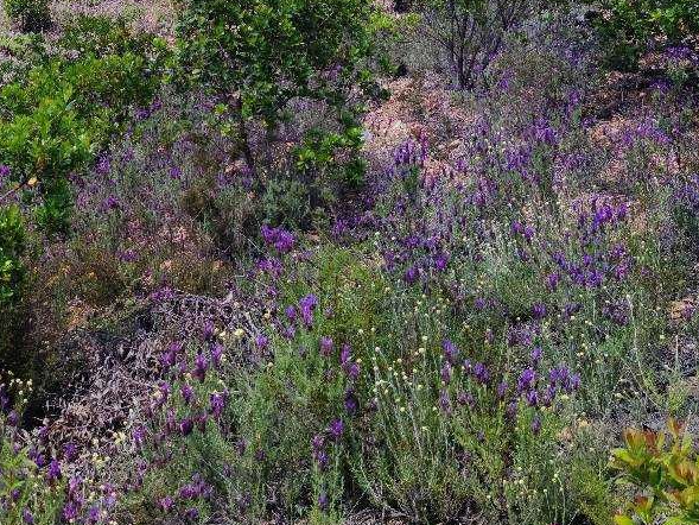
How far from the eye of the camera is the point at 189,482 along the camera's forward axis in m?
3.43

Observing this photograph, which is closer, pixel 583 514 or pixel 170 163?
pixel 583 514

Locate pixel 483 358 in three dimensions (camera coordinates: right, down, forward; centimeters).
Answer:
(55, 39, 415)

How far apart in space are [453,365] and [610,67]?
19.0 feet

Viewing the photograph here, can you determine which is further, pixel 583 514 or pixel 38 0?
pixel 38 0

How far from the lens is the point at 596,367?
4073mm

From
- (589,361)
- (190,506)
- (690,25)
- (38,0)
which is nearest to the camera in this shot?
(190,506)

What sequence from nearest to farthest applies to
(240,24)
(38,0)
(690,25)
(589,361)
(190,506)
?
(190,506), (589,361), (240,24), (690,25), (38,0)

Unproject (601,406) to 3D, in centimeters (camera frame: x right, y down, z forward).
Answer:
(98, 55, 399)

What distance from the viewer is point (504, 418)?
12.4 ft

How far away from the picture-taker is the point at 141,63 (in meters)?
7.50

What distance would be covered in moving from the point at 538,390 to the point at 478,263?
1.50 metres

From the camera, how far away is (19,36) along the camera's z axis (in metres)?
11.4

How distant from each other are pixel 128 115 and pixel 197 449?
4.42 meters

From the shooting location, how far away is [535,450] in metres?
3.41

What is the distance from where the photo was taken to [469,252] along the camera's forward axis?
515cm

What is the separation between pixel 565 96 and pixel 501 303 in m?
4.03

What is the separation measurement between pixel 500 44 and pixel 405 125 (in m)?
1.41

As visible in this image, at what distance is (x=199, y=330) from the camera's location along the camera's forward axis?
15.4 ft

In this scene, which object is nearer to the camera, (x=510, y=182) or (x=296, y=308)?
(x=296, y=308)

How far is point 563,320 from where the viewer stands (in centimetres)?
449

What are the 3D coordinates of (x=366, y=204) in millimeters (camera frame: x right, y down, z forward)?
(98, -414, 6281)

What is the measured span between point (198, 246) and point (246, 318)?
1.15 m
